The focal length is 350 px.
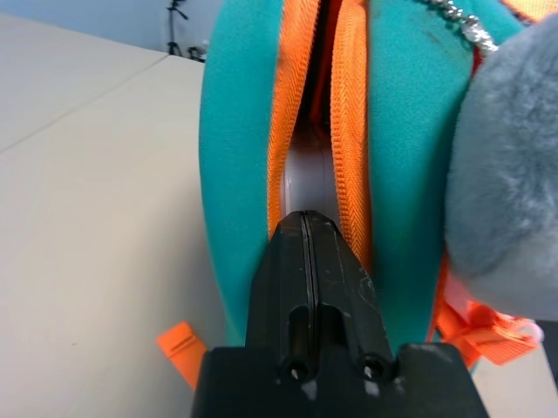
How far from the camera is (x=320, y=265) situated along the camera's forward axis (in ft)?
0.29

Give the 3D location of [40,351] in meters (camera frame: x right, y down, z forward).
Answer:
(-0.163, 0.096, 0.231)

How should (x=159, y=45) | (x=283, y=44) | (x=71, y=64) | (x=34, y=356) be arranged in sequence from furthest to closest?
(x=159, y=45) > (x=71, y=64) > (x=34, y=356) > (x=283, y=44)

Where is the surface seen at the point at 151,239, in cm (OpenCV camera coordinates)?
(-11.9, 2.7, 31.6)

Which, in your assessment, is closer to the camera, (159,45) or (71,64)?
(71,64)

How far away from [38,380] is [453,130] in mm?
271

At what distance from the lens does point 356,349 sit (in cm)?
6.5

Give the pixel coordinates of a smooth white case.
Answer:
(309, 179)

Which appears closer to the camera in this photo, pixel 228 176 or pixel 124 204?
pixel 228 176

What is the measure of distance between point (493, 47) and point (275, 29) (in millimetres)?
60

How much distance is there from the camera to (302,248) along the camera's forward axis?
0.09 m

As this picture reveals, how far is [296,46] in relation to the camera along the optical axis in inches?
3.83

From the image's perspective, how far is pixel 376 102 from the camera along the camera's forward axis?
0.333 feet

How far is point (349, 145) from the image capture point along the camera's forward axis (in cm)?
10.5

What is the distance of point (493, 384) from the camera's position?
269 mm

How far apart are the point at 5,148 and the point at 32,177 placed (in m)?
0.07

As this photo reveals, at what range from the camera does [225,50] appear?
0.323 feet

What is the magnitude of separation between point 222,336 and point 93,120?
0.35 meters
